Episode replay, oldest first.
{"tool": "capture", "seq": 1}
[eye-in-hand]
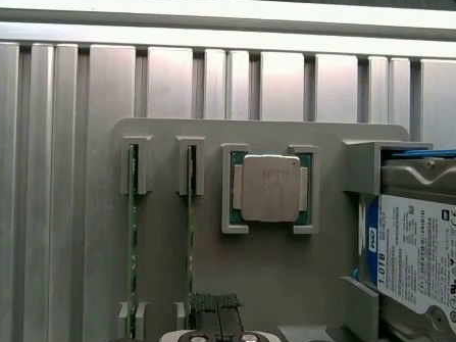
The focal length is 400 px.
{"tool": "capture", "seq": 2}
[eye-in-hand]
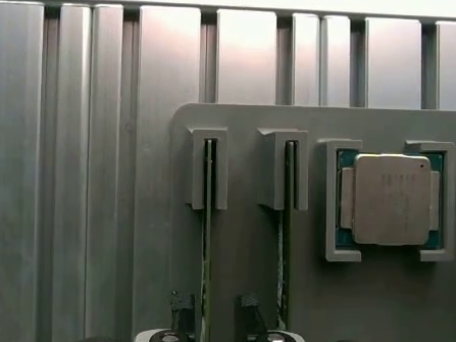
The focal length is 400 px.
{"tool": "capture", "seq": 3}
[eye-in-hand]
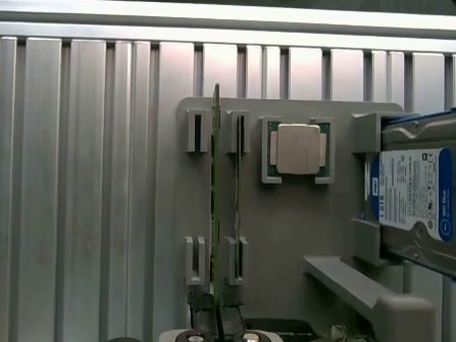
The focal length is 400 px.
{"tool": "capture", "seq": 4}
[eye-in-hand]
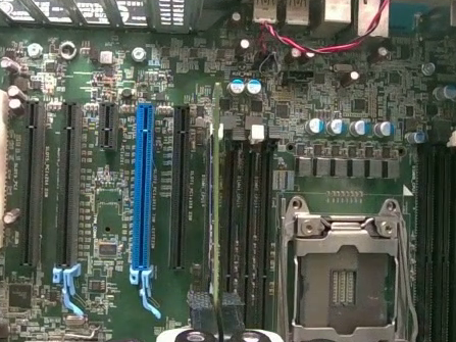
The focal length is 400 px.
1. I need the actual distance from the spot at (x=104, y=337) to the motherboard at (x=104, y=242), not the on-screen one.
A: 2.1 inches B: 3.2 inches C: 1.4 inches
A
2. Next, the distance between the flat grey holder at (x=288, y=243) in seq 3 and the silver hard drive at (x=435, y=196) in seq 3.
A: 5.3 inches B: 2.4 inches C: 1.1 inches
A
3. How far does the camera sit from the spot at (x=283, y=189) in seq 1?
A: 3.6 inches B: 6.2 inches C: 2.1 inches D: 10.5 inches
D
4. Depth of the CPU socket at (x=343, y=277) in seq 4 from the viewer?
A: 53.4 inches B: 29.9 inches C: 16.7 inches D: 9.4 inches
D
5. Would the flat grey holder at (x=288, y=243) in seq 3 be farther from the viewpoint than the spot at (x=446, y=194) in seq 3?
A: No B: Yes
B
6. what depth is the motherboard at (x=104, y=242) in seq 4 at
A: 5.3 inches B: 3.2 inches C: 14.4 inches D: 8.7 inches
D
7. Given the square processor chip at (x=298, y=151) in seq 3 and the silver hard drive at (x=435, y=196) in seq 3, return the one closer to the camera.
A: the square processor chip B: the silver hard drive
B
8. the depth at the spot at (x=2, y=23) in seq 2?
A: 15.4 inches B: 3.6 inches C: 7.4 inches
C
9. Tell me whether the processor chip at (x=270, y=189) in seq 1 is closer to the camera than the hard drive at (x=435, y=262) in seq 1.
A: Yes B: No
B
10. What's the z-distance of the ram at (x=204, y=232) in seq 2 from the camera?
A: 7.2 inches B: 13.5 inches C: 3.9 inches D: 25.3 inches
A
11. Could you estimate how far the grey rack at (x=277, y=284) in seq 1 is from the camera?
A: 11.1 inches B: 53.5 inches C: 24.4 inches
A
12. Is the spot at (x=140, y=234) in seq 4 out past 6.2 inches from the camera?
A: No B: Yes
B
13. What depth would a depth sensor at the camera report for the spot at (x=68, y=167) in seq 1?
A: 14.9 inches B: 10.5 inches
B
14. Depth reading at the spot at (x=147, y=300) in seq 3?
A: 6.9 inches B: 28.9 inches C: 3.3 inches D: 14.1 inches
D
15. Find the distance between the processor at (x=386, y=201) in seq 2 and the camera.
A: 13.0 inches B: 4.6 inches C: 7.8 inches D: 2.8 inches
C
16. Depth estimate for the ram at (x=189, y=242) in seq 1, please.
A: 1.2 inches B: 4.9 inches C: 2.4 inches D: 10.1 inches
D
